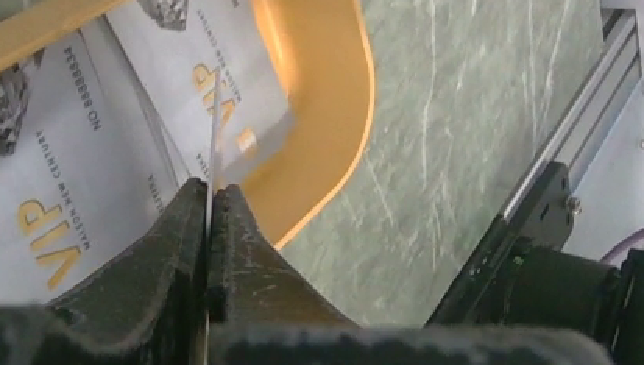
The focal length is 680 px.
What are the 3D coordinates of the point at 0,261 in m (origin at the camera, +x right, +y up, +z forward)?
(-0.083, -0.021, 0.168)

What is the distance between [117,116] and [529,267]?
1.104 feet

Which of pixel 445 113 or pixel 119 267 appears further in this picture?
pixel 445 113

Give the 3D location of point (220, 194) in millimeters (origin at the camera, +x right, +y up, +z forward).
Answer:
(-20, -2, 133)

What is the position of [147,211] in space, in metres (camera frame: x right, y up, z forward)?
(-0.054, -0.009, 0.205)

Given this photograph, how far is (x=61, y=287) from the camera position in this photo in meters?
0.184

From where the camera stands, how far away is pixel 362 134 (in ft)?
0.829

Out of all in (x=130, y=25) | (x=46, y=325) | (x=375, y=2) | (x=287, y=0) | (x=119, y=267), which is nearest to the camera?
(x=46, y=325)

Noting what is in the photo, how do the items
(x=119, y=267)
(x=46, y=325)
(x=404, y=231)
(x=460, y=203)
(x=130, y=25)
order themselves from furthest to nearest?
(x=460, y=203)
(x=404, y=231)
(x=130, y=25)
(x=119, y=267)
(x=46, y=325)

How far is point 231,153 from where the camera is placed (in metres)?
0.246

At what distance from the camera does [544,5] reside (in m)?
0.468

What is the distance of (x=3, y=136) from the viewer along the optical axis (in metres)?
0.161

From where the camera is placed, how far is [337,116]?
0.852 feet

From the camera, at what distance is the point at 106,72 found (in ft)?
0.620

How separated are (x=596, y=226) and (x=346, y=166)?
43.5 centimetres

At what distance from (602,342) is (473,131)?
0.141 metres

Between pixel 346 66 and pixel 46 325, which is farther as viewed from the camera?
pixel 346 66

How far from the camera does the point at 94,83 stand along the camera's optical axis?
7.06 inches

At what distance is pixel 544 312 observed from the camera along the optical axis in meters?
0.438

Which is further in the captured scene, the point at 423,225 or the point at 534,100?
the point at 534,100

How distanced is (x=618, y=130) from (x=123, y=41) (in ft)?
1.743

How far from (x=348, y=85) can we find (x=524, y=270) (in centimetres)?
25.1
